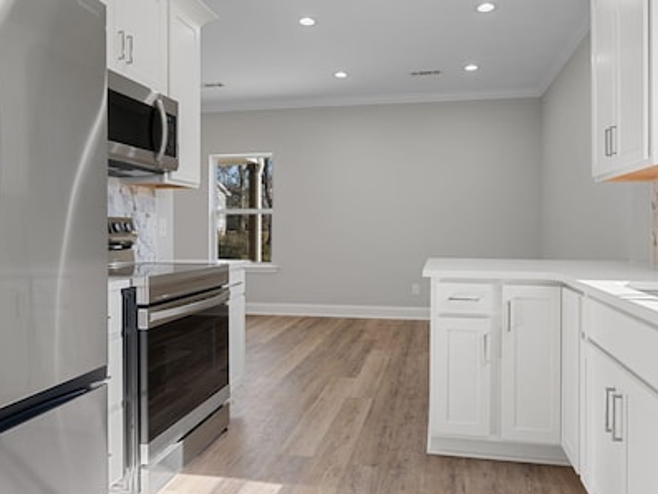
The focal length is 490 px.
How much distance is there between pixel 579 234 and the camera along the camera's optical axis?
4.08m

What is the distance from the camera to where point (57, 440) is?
115 cm

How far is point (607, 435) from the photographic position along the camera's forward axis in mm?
1689

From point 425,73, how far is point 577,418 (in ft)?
12.7

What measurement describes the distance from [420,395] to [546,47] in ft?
10.3

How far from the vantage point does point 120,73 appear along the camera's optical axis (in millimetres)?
2432

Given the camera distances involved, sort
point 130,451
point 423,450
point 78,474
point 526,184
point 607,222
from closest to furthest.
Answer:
point 78,474, point 130,451, point 423,450, point 607,222, point 526,184

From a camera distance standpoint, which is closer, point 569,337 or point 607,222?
point 569,337

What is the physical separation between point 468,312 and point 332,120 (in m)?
4.30

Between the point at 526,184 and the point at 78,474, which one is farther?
the point at 526,184

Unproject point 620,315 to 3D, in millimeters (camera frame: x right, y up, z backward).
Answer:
(942, -220, -1542)

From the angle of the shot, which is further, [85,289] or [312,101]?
[312,101]

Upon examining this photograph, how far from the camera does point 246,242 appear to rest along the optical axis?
22.0 ft

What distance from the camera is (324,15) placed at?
142 inches

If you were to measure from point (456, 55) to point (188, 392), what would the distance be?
3637 mm

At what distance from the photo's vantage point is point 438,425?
2.44 metres

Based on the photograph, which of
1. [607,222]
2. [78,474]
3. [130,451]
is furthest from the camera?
[607,222]

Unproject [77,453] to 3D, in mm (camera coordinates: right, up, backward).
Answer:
(-574, -470, -1211)

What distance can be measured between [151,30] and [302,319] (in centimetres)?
402

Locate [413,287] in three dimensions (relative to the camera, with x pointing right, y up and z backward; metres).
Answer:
(1.04, -0.48, -5.99)

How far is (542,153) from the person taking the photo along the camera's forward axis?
5.50 meters

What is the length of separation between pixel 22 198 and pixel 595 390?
1.92m

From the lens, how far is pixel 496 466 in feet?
7.78
